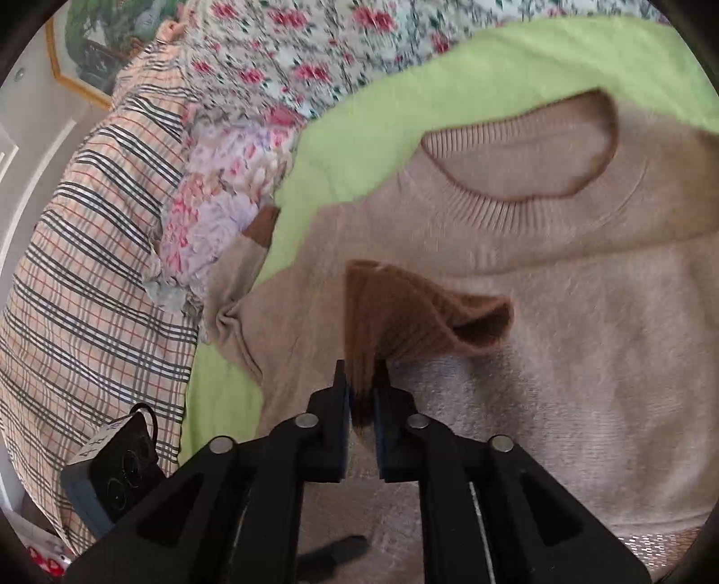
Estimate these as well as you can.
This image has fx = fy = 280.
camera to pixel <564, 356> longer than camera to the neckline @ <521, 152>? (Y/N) N.
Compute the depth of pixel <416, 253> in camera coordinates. 18.1 cm.
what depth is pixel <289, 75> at 30.3 cm.
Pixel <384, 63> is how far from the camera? 24.7 cm.
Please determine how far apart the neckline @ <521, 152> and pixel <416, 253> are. 10.4 cm.
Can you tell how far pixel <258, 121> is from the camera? 41.8 cm.
